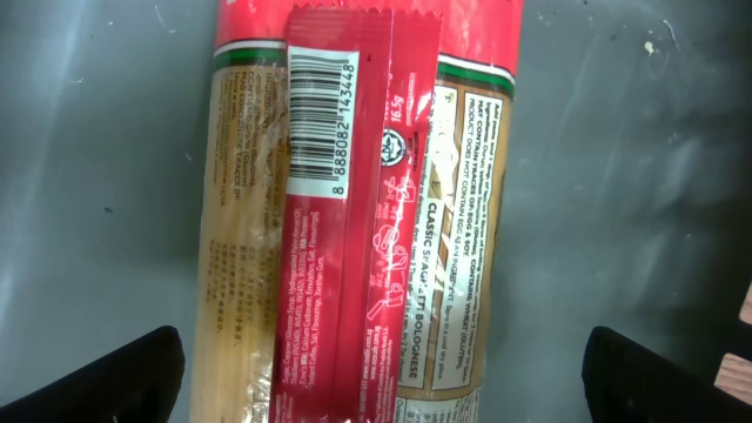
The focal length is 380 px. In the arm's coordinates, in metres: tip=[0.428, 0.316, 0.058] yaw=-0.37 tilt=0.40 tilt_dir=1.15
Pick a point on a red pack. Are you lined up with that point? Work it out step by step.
Red pack: at (361, 100)
Spot straight below the gripper: (372, 307)
Gap right in the picture ≈ -0.004 m
Gap up in the picture ≈ 0.056 m
Picture right, in the arm's axes = (cos(yaw), sin(yaw)) = (cos(-0.37), sin(-0.37)) = (0.932, -0.362)
Picture up, in the arm's axes = (-sin(yaw), cos(yaw)) = (0.362, 0.932)
Move = gap right * picture right + gap up * picture up = -0.004 * (0.932, -0.362) + 0.056 * (0.362, 0.932) = (0.017, 0.054) m
New position = tip + move = (0.428, 0.316) + (0.017, 0.054) = (0.445, 0.370) m
Length of the move = sqrt(0.017^2 + 0.054^2) = 0.057 m
Lined up (within 0.02 m)? 0.057 >= 0.02, so no
